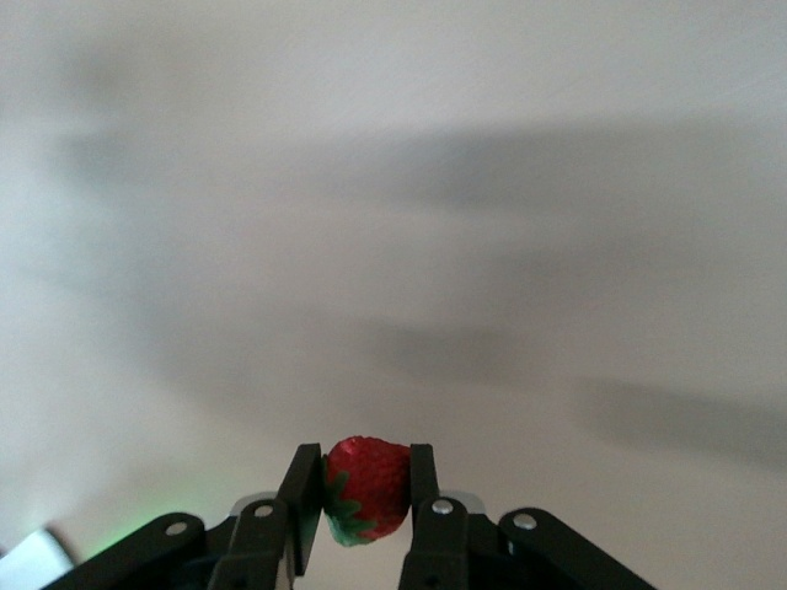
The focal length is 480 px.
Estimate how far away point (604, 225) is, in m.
0.197
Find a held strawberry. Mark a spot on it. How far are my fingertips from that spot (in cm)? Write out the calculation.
Where the fingertips would meet: pixel (365, 470), depth: about 16.4 cm
Held strawberry: pixel (365, 489), depth: about 13.9 cm
Forward = object depth - fingertip depth = 13.9 - 16.4 = -2.5 cm
Right of the fingertips: about 0.2 cm
Down from the fingertips: about -0.3 cm
Total distance = sqrt(forward^2 + right^2 + down^2) = sqrt((-2.5)^2 + 0.2^2 + (-0.3)^2) = 2.5 cm
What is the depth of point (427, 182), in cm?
23.3
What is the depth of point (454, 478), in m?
0.280
